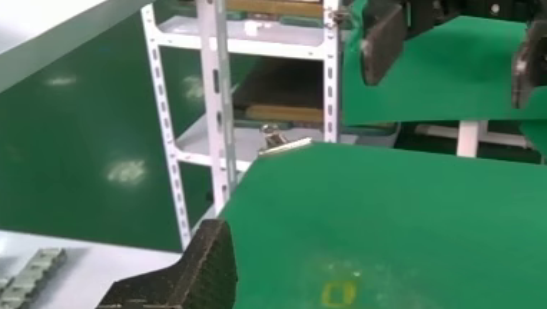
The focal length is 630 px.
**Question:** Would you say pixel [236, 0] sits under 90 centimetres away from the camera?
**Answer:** No.

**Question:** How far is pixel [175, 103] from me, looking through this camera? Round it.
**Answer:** 278 centimetres.

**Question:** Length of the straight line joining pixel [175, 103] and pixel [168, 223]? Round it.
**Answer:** 81 centimetres.

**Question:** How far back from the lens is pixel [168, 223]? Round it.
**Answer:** 210 centimetres.

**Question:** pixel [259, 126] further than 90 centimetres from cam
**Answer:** Yes.

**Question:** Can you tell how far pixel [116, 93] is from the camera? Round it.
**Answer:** 299 centimetres.

